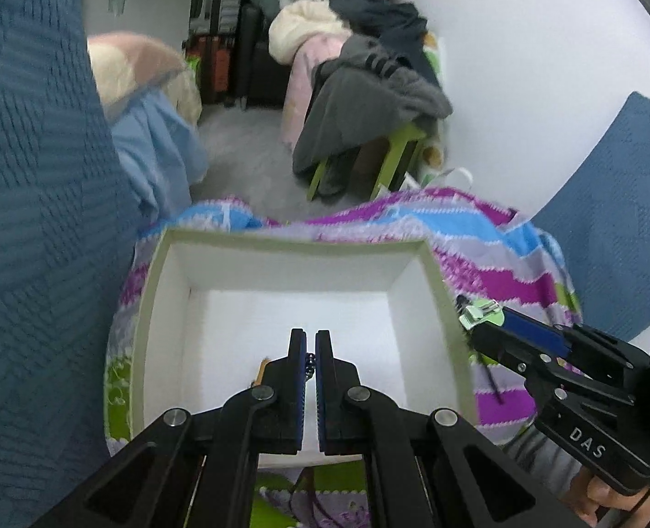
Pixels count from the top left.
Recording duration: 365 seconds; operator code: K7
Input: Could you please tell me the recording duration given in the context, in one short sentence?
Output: The recording duration is 365 seconds.
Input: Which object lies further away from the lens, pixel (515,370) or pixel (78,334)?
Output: pixel (78,334)
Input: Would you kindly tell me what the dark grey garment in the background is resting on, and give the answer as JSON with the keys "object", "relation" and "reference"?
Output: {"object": "dark grey garment", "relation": "on", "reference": "green-legged piece of furniture"}
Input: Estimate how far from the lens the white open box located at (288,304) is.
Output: about 0.313 m
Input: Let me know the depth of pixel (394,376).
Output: about 0.288 m
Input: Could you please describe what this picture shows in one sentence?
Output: A black two-fingered gripper reaches over an open white box on a colourful striped cloth, with a pile of clothes on a green-legged piece of furniture in the background.
